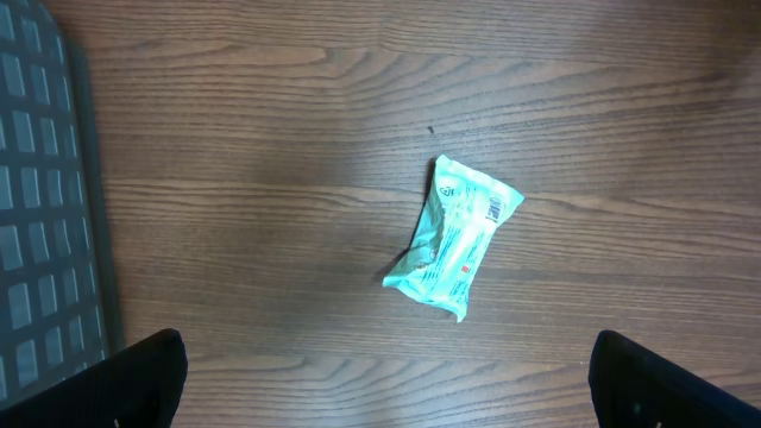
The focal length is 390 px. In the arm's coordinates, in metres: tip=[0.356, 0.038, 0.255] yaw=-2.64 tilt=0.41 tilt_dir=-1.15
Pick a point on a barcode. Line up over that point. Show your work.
Barcode: pixel (495, 202)
Going straight down, the gripper lands at: (371, 237)
Error right in the picture ~ 0.105 m
Error up in the picture ~ 0.033 m
Picture right, in the arm's axes = (cos(yaw), sin(yaw)) = (cos(-2.64), sin(-2.64)) = (-0.877, -0.481)
Picture up, in the arm's axes = (-sin(yaw), cos(yaw)) = (0.481, -0.877)
Move = error right * picture right + error up * picture up = 0.105 * (-0.877, -0.481) + 0.033 * (0.481, -0.877) = (-0.076, -0.079) m
Target = tip + move = (0.356, 0.038) + (-0.076, -0.079) = (0.280, -0.041) m
Length of the move = sqrt((-0.076)**2 + (-0.079)**2) = 0.110 m
Lined up already (within 0.02 m)? 0.110 >= 0.02, so no
